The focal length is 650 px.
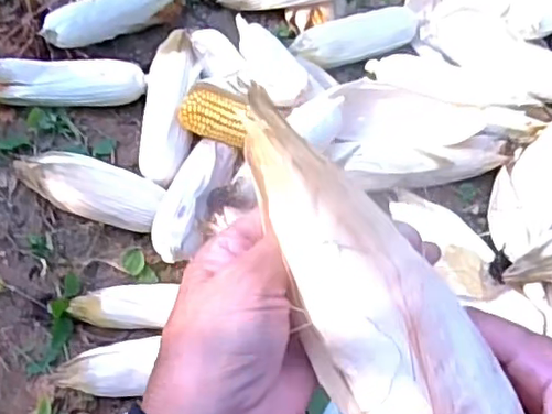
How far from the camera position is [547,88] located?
90.9 cm

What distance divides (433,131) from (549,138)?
0.445 feet

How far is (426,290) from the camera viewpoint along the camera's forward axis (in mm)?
230

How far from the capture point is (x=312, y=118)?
811 millimetres

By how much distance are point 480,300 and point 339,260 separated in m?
0.504

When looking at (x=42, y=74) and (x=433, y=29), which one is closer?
(x=42, y=74)

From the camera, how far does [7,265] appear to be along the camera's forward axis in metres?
0.775

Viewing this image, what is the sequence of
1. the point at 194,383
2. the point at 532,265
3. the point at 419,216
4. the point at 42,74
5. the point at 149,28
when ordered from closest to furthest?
1. the point at 194,383
2. the point at 532,265
3. the point at 419,216
4. the point at 42,74
5. the point at 149,28

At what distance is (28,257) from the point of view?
781mm

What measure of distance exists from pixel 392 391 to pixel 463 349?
0.095ft

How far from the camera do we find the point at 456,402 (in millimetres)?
235

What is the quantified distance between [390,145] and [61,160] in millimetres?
405

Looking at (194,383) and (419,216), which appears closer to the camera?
(194,383)

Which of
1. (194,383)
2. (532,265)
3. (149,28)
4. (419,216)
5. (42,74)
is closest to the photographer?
(194,383)

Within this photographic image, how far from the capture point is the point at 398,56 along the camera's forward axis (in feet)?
3.240

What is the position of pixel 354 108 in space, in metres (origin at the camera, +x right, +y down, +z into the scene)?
(0.092, -0.116, 0.836)

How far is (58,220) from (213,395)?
64.5 cm

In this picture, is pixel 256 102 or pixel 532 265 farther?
pixel 532 265

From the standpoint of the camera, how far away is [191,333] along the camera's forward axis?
0.236 metres

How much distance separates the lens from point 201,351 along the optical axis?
0.230m

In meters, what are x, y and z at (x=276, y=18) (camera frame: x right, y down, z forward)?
(-0.004, -0.272, 1.012)

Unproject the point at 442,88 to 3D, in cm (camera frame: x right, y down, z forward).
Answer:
(21.9, -15.4, 94.1)

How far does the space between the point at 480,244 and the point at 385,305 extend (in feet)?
1.745
